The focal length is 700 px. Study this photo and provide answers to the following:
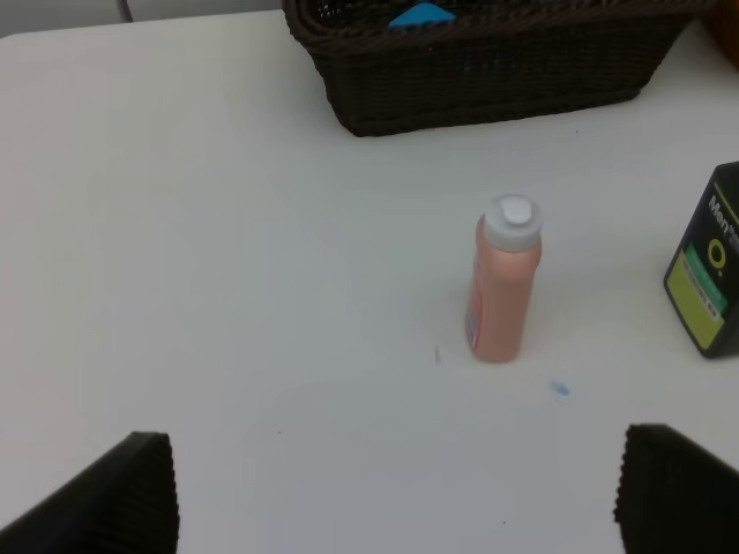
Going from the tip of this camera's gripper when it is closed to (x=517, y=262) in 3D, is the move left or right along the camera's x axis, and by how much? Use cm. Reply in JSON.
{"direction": "right", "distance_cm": 6.7}

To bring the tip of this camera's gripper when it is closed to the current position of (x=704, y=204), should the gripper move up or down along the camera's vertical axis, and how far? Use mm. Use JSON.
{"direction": "up", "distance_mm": 71}

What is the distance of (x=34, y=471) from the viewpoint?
389 mm

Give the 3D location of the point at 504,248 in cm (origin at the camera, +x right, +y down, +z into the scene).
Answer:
(6.3, -1.6, 34.7)

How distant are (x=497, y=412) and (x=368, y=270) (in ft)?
0.438

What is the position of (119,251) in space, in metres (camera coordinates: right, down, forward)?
(-0.180, -0.021, 0.496)

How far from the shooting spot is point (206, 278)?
0.476 metres

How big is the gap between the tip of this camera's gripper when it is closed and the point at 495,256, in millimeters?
238

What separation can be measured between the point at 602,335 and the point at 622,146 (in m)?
0.185

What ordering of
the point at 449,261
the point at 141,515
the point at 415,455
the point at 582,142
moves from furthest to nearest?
the point at 582,142 → the point at 449,261 → the point at 415,455 → the point at 141,515

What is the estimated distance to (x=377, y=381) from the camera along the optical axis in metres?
0.417

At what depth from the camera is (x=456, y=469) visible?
14.89 inches

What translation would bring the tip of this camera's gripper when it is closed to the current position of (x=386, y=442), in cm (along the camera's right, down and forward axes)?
(0.2, 6.0, 26.7)

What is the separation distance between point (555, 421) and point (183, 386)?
219 mm

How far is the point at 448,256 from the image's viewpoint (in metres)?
0.480

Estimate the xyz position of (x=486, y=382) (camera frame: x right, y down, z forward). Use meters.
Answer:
(0.065, 0.060, 0.413)

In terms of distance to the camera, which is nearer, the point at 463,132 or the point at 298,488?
the point at 298,488

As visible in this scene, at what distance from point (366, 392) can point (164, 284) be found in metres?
0.163

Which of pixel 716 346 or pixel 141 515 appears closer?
pixel 141 515

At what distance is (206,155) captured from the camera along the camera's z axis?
0.558 meters

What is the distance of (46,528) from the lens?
0.088 metres

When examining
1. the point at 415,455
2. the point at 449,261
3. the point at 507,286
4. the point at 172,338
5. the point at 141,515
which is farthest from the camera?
the point at 449,261

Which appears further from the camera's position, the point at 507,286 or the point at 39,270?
the point at 39,270

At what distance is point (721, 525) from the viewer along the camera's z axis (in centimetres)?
9.1

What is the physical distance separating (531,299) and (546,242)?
0.169ft

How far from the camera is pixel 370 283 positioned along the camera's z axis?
467 mm

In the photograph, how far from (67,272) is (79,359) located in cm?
7.7
